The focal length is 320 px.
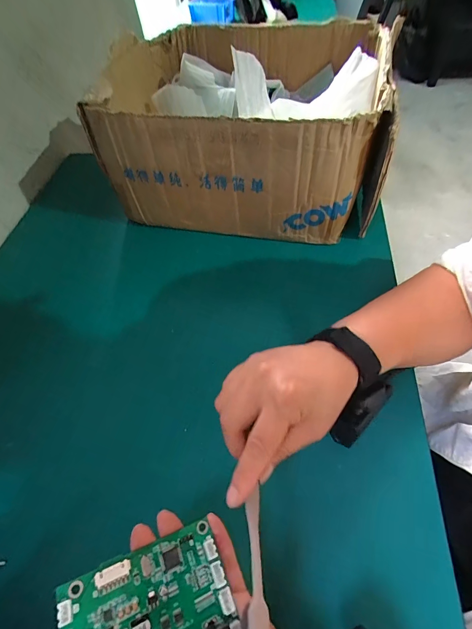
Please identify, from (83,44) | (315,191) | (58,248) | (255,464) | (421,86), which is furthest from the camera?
(421,86)

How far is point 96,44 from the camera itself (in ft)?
2.554

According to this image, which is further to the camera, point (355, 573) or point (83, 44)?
point (83, 44)

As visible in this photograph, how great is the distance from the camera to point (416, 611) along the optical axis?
23.8cm

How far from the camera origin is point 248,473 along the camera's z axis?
0.214 meters

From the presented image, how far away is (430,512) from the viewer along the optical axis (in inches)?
10.76

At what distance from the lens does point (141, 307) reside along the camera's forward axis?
43.3 cm

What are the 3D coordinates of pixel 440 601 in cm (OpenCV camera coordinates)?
(15.6, 21.9, 24.1)

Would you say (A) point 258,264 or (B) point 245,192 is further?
(A) point 258,264

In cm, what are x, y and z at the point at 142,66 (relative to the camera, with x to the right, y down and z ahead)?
(-15.0, -39.6, 50.8)

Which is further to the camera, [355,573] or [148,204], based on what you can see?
[148,204]

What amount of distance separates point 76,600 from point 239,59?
1.366 feet

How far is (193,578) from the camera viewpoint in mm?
200

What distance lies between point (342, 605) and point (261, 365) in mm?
192

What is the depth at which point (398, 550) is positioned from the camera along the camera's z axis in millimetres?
262

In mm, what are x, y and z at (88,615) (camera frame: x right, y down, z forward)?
(-84, 171, 179)

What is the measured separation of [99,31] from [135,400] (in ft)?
3.009

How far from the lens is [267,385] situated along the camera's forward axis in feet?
0.736

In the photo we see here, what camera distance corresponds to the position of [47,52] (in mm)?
616

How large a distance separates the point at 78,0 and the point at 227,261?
30.62 inches

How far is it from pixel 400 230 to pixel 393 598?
57.75 inches

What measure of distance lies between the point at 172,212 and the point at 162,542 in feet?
1.290

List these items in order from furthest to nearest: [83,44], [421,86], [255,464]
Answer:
[421,86]
[83,44]
[255,464]
